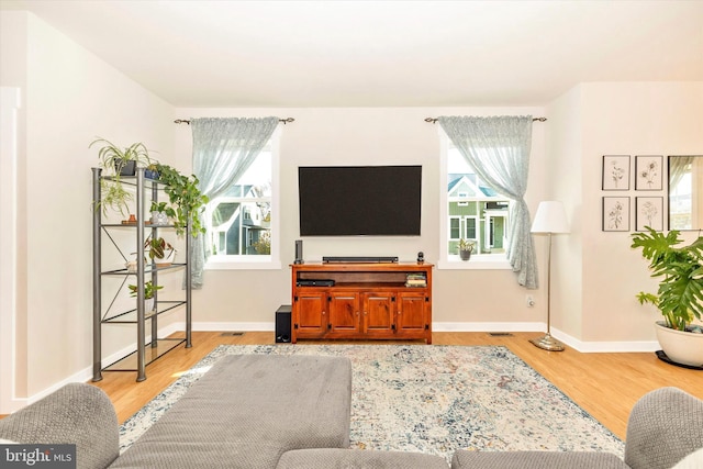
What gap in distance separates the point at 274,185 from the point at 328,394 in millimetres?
3022

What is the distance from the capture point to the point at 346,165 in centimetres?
416

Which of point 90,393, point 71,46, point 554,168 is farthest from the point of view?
point 554,168

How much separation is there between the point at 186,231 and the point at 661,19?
4.37 metres

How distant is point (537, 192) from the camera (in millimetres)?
4184

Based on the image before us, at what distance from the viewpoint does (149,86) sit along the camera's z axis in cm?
359

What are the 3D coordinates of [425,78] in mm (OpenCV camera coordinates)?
(724, -1524, 3367)

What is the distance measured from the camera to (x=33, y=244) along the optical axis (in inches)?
94.1

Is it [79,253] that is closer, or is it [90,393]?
[90,393]

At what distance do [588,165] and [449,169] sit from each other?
1.42m

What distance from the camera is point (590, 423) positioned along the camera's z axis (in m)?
2.15

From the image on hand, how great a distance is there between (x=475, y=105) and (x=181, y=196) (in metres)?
3.42

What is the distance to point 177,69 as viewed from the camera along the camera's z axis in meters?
3.21

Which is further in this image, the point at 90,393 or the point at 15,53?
the point at 15,53

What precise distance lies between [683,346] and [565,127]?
234cm

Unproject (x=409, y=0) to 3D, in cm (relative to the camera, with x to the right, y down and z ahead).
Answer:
(37, -152, 223)

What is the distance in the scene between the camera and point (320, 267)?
371 cm

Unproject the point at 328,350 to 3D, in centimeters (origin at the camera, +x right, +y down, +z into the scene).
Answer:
(-23, 118, 349)

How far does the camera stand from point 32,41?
2.38 meters

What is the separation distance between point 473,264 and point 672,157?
2.20 m

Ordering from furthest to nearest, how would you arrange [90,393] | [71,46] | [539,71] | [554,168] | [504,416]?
[554,168] → [539,71] → [71,46] → [504,416] → [90,393]

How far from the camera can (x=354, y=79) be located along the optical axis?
11.1 ft

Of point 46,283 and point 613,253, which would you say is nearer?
point 46,283
